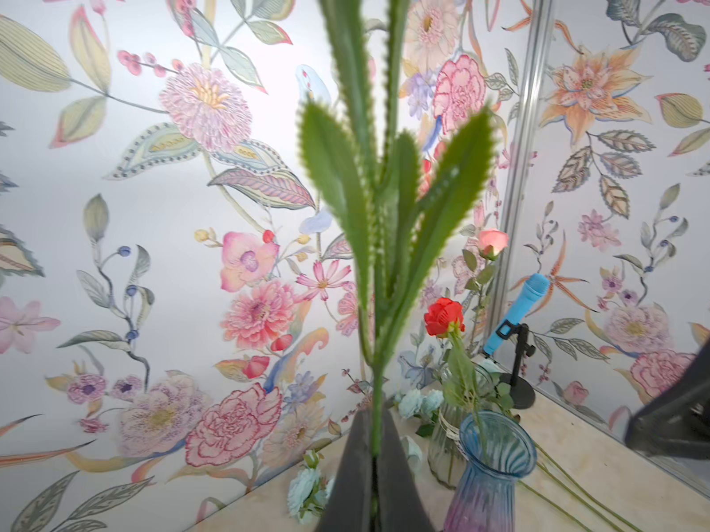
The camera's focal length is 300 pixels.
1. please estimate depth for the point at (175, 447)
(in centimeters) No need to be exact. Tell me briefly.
The point at (175, 447) appears at a camera distance of 48 cm.
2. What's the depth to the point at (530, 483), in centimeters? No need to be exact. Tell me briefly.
The camera sees the point at (530, 483) at a depth of 57 cm.
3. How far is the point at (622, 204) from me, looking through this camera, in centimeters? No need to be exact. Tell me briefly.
The point at (622, 204) lies at roughly 62 cm from the camera.
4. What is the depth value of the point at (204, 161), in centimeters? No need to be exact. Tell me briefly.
In camera coordinates, the point at (204, 161) has a depth of 40 cm.
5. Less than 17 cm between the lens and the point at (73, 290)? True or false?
False.
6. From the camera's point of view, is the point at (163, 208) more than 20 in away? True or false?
False.
